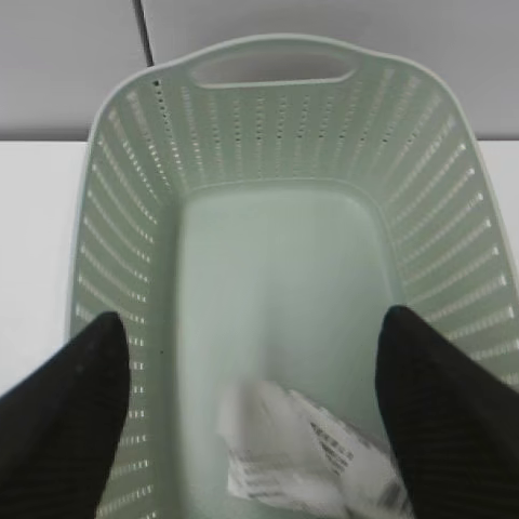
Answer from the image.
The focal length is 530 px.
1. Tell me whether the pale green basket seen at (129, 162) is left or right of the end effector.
Pretty sure it's left.
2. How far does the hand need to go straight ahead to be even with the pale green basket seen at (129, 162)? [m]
0.119 m in the pointing direction.
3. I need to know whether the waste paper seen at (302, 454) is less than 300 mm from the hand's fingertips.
yes
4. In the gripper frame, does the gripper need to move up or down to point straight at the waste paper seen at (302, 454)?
Move down.
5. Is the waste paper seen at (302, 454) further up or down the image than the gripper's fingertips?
In the image, the waste paper seen at (302, 454) appears further down.
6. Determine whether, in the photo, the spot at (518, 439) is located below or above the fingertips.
The spot at (518, 439) appears below the fingertips in the photo.
